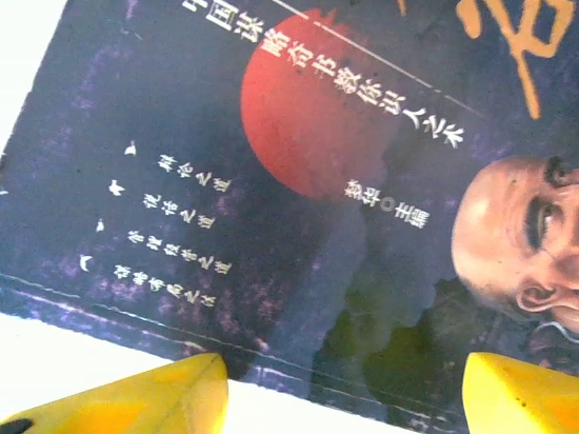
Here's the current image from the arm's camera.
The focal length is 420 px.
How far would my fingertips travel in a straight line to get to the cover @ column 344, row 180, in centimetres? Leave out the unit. 4.4
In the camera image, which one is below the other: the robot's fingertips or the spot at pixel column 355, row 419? the spot at pixel column 355, row 419
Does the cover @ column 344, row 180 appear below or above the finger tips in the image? above
